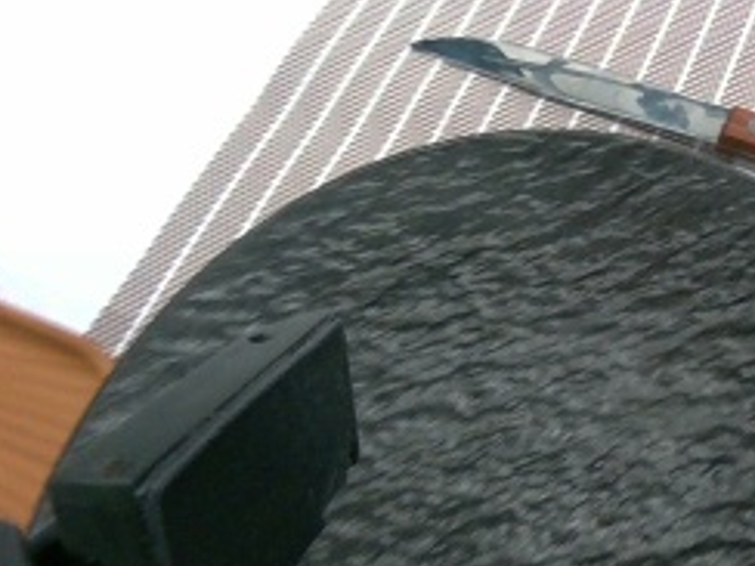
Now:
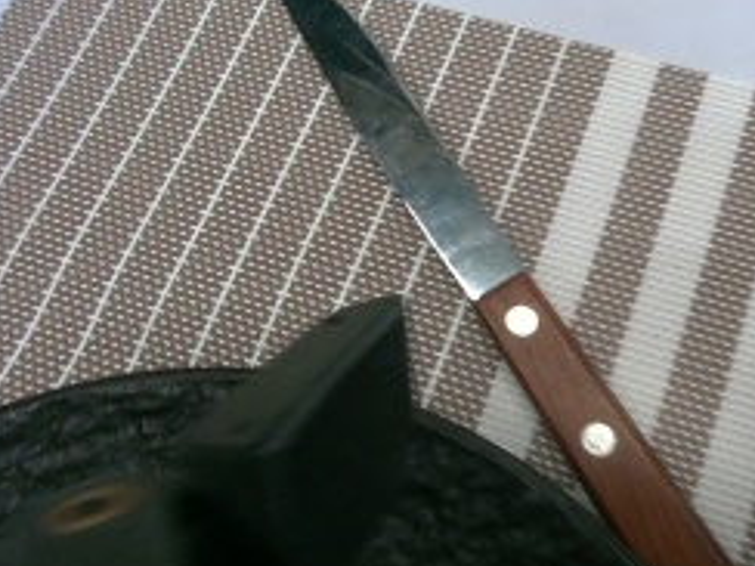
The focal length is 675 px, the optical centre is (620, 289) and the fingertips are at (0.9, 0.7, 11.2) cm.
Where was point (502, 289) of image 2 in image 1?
[734, 118]
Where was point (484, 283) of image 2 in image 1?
[718, 120]
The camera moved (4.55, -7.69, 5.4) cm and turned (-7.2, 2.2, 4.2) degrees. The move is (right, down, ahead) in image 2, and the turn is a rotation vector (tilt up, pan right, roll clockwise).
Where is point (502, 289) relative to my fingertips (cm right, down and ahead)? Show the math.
Same point in image 1: (734, 118)
Lens distortion: small
Corrected for the turn = (734, 118) rotated by (7.2, -2.2, -4.2) degrees = (695, 18)
Disparity in y = 18 - 289 = -271 px
Pixels from centre = 18 - 289 = -271 px
Depth = (focal length * move down - pixels from centre * move ahead) / disparity = (675 * (-7.69) - (-271) * 5.4) / (-271) = (-5190.75 - (-1463.4)) / (-271) = -3727.35 / (-271) = 13.8 cm
Right of the camera = (x - centre x) * depth / focal length = (502 - 620) * 13.8 / 675 = -2.4 cm
Down from the camera = (y - centre y) * depth / focal length = (289 - 289) * 13.8 / 675 = 0.0 cm
From the fingertips = (right, down, depth) - fingertips = (-2.4, 0.0, 13.8) - (0.9, 0.7, 11.2) = (-3.3, -0.7, 2.6) cm
Would closing now pinch that exact spot? no
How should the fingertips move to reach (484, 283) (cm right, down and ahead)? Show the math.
Same point in image 1: (718, 120)
Lens distortion: small
Corrected for the turn = (718, 120) rotated by (7.2, -2.2, -4.2) degrees = (679, 21)
Disparity in y = 21 - 283 = -262 px
Pixels from centre = 21 - 289 = -268 px
Depth = (focal length * move down - pixels from centre * move ahead) / disparity = (675 * (-7.69) - (-268) * 5.4) / (-262) = (-5190.75 - (-1447.2)) / (-262) = -3743.55 / (-262) = 14.3 cm
Right of the camera = (x - centre x) * depth / focal length = (484 - 620) * 14.3 / 675 = -2.9 cm
Down from the camera = (y - centre y) * depth / focal length = (283 - 289) * 14.3 / 675 = -0.1 cm
From the fingertips = (right, down, depth) - fingertips = (-2.9, -0.1, 14.3) - (0.9, 0.7, 11.2) = (-3.8, -0.8, 3.1) cm
Would closing now pinch that exact spot? no
